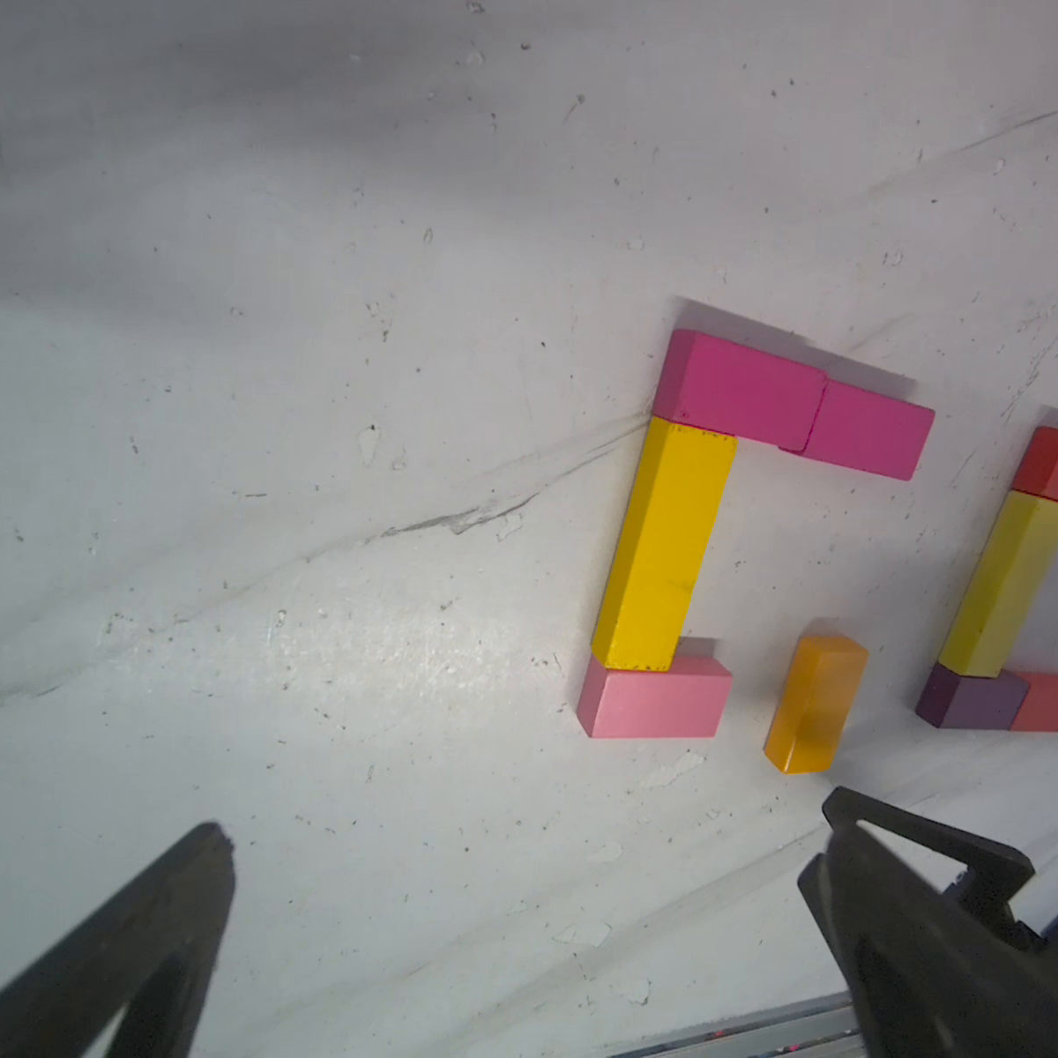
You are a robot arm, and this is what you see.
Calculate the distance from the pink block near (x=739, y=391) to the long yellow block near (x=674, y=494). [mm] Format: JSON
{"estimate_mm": 39}

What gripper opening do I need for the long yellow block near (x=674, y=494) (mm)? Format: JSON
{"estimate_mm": 32}

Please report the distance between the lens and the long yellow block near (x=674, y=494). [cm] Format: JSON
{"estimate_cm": 21.0}

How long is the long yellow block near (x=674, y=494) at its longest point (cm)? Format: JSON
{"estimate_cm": 8.7}

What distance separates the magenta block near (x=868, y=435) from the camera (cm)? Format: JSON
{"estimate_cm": 22.8}

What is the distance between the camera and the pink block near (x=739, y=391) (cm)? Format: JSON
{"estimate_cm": 20.3}

